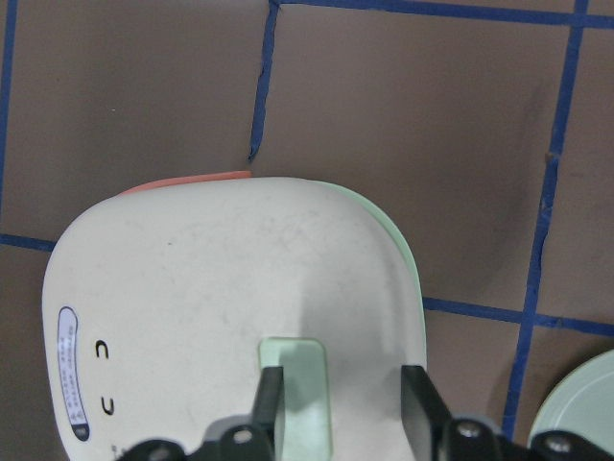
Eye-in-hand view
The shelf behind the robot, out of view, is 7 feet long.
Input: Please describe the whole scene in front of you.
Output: A large white board-like object with rounded corners lies on a brown surface marked with a grid of blue lines. A pale green rectangle sits on it near two dark gripper fingers, and there are dark curved marks and a pale blue strip at its left. Part of a pale, rounded object shows at the lower right, and a bit of red peeks out from behind the white one.
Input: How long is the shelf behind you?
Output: 7 feet
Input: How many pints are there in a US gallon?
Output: There are 8 pints in a US gallon.
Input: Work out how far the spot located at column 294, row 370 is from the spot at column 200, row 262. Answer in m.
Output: About 0.059 m.
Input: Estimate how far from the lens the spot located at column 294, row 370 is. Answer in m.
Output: About 0.162 m.
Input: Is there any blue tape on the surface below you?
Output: Yes, there is.
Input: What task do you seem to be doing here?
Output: Possibly picking up a pale green rectangular piece
